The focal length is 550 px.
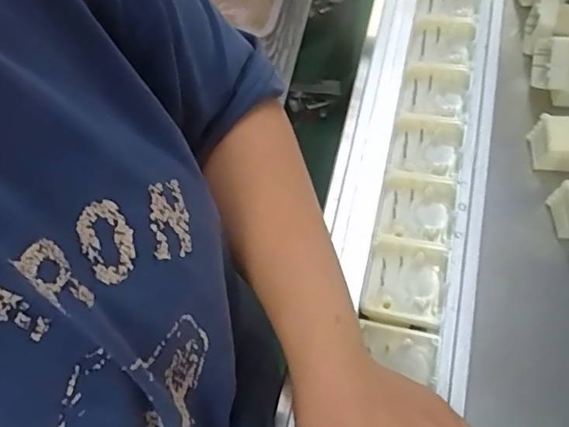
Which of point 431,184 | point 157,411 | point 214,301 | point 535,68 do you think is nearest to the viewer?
point 157,411

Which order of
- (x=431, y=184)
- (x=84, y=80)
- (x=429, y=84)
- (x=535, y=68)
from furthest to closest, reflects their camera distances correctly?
(x=535, y=68) → (x=429, y=84) → (x=431, y=184) → (x=84, y=80)

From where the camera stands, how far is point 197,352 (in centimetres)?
27.5

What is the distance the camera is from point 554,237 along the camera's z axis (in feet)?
1.79

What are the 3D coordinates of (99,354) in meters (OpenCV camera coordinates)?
(-0.073, 0.055, 0.224)

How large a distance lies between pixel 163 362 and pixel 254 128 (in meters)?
0.15

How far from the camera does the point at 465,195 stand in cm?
41.4

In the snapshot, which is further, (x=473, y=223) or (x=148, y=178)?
(x=473, y=223)

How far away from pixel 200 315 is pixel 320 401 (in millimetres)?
84

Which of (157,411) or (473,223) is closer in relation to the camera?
(157,411)

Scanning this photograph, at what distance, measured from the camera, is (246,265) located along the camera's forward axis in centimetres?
33.2

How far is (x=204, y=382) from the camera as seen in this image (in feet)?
0.94

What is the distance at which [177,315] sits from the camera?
248 millimetres

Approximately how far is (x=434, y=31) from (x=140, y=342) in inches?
14.07

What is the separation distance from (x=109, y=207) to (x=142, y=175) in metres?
0.02

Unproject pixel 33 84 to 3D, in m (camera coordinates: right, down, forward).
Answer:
(-0.088, -0.046, 0.192)

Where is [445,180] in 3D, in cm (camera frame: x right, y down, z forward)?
(11.2, -2.3, 38.4)

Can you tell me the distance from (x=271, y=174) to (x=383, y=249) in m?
0.10

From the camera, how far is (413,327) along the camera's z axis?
1.155ft

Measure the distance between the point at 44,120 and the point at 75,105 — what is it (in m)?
0.01

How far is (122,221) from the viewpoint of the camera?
222 millimetres

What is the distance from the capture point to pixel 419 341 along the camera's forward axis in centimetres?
35.3
